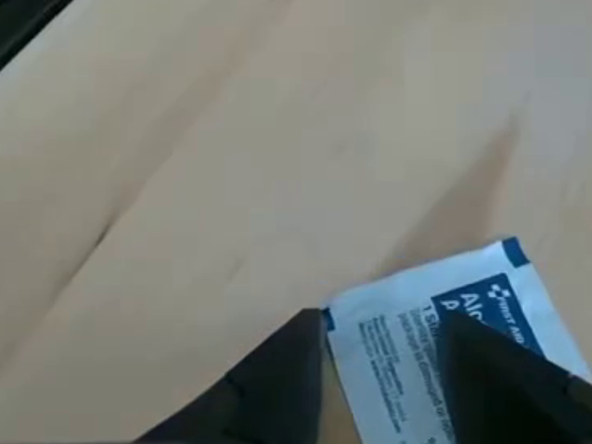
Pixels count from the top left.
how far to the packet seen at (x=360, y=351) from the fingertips 0.8 cm.
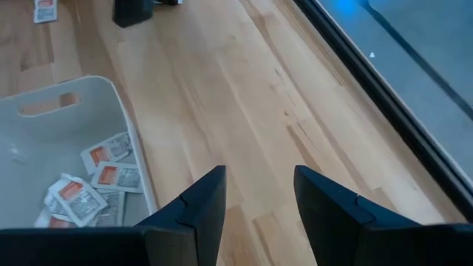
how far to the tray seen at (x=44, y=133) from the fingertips 28.5 cm.
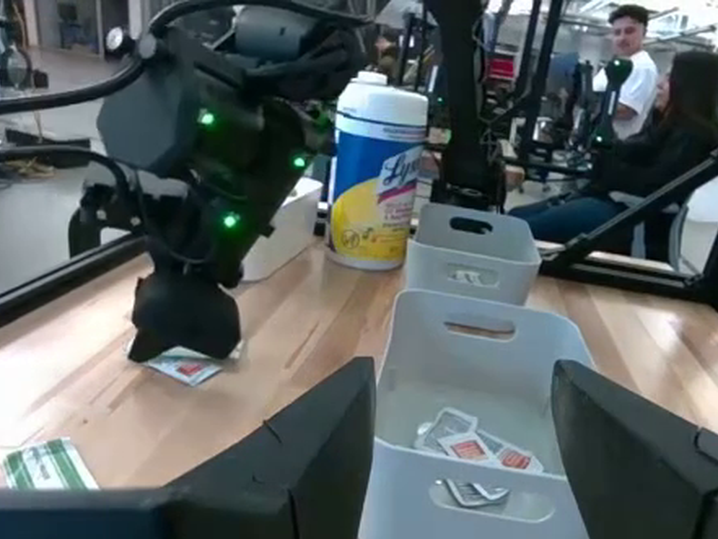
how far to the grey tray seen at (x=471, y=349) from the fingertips 33.1 cm.
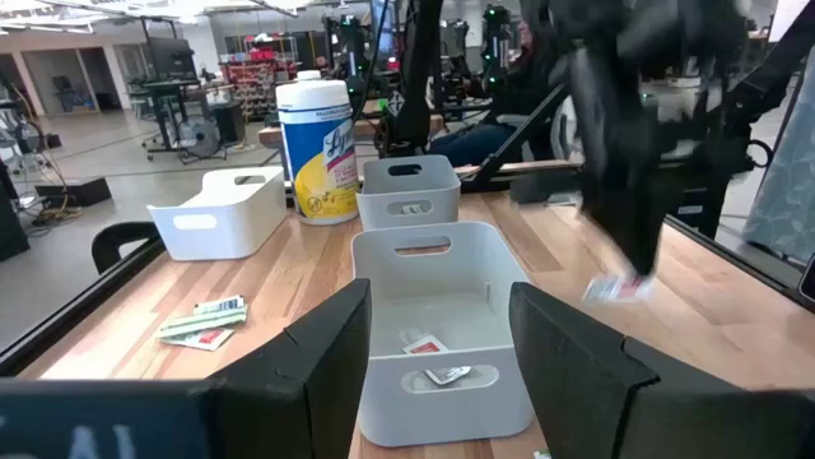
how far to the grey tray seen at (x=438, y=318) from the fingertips 31.7 cm.
